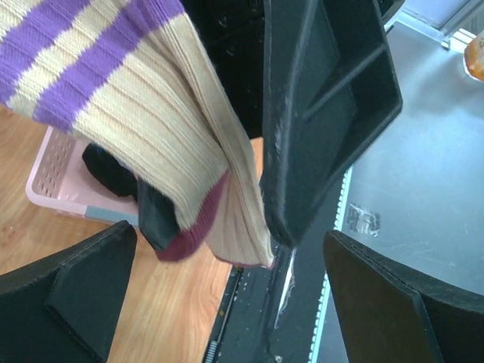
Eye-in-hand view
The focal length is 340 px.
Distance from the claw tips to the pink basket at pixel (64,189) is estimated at 35.3 cm.
